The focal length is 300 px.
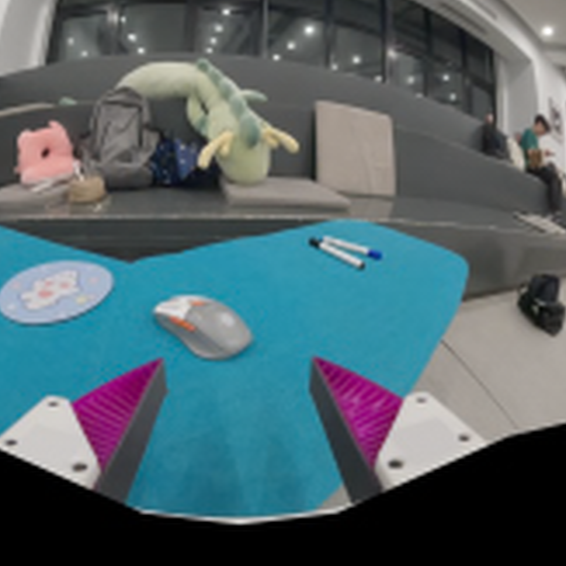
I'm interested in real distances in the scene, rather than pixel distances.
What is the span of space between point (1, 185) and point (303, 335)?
161.7 centimetres

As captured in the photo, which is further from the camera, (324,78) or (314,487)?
(324,78)

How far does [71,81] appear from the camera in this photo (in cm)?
123.5

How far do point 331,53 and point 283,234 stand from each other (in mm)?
2839

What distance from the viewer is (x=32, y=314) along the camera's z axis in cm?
29.9

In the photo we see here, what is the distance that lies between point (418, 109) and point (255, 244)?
2312 millimetres

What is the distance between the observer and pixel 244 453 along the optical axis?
21.8 cm

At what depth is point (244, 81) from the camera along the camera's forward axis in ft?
5.331

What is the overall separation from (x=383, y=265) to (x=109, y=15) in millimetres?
3131

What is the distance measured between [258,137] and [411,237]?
61.6 cm

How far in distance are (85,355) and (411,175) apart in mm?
1827

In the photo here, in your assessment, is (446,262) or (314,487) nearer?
(314,487)

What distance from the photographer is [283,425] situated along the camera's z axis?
0.249m

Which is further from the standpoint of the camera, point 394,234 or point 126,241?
point 394,234

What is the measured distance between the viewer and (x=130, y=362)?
28.1 cm

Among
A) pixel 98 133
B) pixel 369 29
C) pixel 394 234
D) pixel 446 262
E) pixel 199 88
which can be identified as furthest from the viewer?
pixel 369 29

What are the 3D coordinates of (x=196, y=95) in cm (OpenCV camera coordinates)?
(-35.7, -81.1, 110.0)

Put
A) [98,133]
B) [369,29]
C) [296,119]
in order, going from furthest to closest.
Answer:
[369,29]
[296,119]
[98,133]

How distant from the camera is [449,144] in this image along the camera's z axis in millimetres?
1641

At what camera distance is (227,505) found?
171 millimetres

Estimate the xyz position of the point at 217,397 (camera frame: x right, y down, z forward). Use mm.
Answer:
(-58, 109, 268)

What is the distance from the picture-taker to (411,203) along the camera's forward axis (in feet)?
4.791

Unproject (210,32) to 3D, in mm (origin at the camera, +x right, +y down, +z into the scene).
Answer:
(-591, -2291, 2037)
